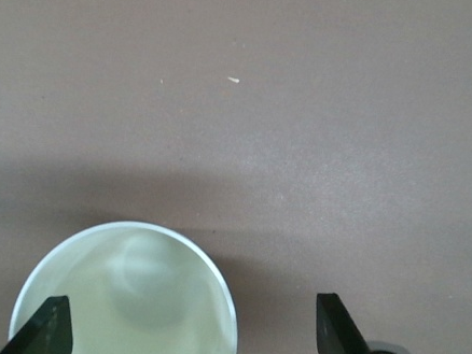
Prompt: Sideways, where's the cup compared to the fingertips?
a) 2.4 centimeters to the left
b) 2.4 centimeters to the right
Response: a

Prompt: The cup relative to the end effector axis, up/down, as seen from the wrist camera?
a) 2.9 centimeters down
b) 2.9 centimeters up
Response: a

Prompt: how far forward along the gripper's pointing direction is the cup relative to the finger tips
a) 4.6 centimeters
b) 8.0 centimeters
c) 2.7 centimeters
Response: a

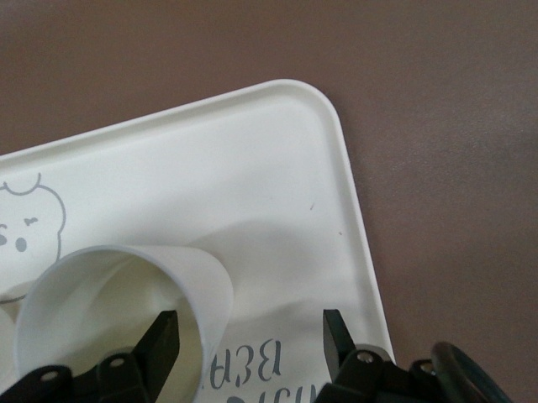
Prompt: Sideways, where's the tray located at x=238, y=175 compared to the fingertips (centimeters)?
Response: 0.9 centimeters to the left

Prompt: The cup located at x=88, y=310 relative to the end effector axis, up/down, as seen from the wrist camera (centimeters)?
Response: 1.0 centimeters up

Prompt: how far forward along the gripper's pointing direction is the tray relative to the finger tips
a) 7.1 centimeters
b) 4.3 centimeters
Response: b

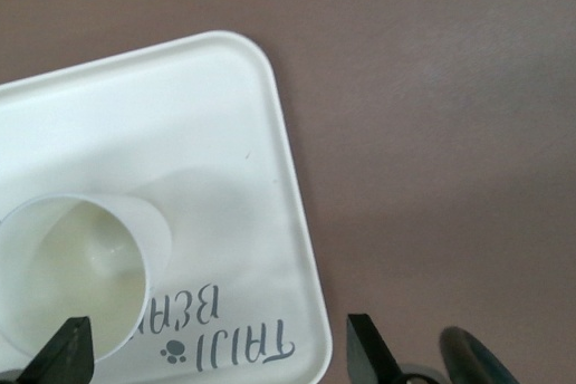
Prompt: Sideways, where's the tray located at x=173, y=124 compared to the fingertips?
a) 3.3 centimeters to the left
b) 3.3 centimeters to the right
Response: a

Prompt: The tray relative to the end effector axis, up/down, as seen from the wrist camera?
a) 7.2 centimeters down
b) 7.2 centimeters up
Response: b

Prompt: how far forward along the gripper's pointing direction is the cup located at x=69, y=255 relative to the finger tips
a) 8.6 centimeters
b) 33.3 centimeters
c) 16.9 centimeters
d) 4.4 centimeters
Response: a

